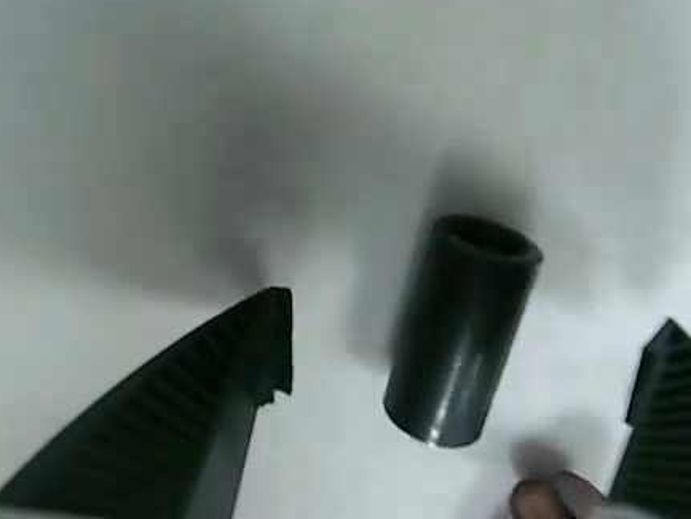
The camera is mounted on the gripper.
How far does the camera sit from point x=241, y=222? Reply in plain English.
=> It's 11.5 centimeters away.
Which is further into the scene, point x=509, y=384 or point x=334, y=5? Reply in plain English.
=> Point x=509, y=384, by depth.
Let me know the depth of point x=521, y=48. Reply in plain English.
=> It's roughly 10.7 centimeters from the lens.
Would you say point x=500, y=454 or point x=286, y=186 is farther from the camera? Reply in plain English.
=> Point x=500, y=454.
